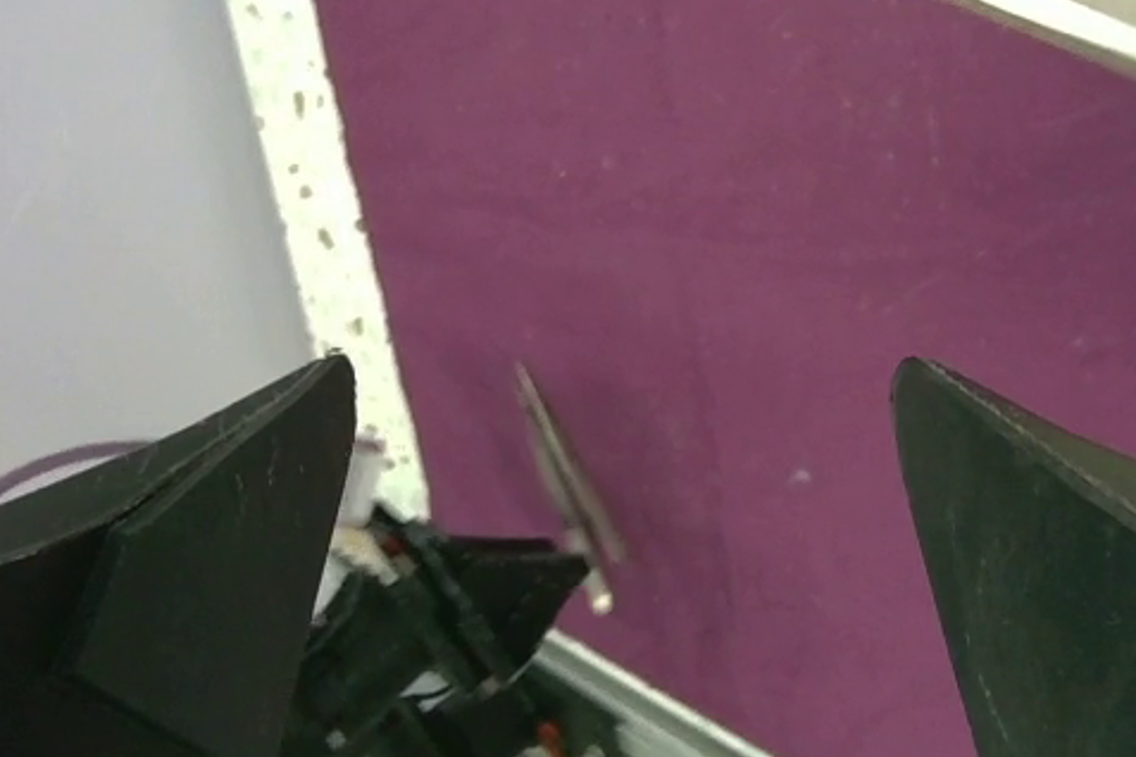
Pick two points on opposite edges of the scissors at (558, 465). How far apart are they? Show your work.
Physical size: about 13.2 cm
Endpoints: (516, 368), (604, 569)
Apparent size = sqrt((604 - 516)^2 + (569 - 368)^2) = 219 px
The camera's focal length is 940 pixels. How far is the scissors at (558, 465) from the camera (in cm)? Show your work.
Depth = focal length * physical size / apparent size = 940 * 13.2 / 219 = 56.7 cm
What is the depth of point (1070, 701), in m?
0.089
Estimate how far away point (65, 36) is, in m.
0.684
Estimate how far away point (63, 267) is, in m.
0.701
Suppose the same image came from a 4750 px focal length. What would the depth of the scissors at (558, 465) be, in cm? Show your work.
Depth = focal length * physical size / apparent size = 4750 * 13.2 / 219 = 286.3 cm
